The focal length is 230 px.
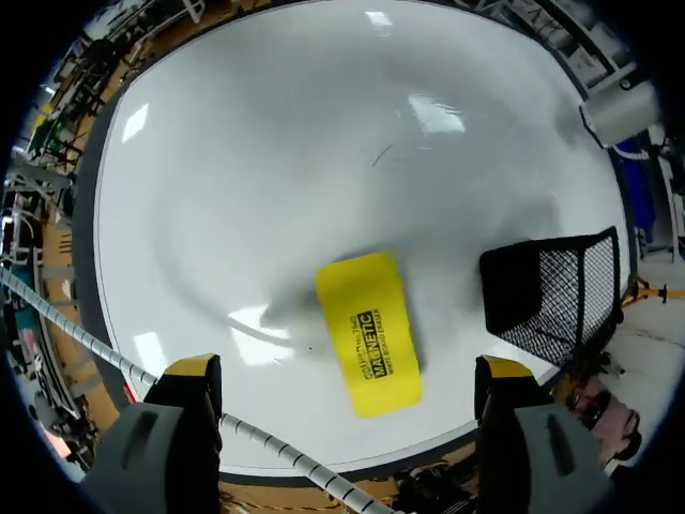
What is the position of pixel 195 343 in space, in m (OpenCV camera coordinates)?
(-0.130, 0.069, 0.151)

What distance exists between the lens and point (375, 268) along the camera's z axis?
134 mm

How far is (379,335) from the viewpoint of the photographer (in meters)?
0.13

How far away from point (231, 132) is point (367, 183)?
12.6 centimetres

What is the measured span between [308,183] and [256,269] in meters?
0.07

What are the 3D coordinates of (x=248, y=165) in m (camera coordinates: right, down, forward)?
(-0.077, -0.075, 0.152)

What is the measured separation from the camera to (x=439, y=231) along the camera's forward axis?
15.7 centimetres

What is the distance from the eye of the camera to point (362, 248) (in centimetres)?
15.5

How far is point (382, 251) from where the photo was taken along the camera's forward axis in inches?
6.13

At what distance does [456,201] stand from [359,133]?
9.3 cm

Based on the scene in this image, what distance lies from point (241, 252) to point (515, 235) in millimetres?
228

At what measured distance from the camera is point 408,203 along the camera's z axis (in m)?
0.16

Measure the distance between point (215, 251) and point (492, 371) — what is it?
0.18 meters

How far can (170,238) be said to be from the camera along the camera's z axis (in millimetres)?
150

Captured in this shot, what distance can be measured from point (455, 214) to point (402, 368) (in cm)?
11.8

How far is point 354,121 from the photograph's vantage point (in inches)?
6.07

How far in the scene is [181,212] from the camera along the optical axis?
0.15 metres

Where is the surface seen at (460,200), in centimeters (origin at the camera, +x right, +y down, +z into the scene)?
(8.9, -4.8, 15.8)
